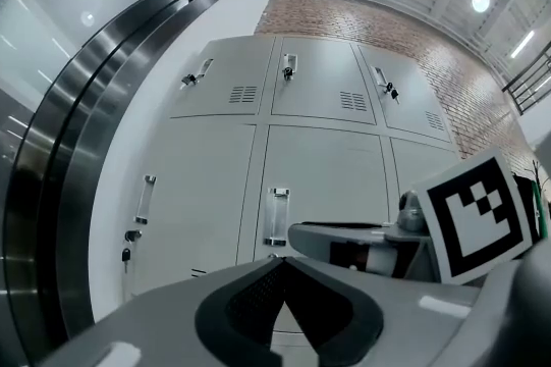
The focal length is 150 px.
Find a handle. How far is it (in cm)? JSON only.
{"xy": [275, 227], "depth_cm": 27.1}
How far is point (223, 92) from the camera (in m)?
0.37
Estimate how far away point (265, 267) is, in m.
0.09
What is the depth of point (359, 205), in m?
0.28
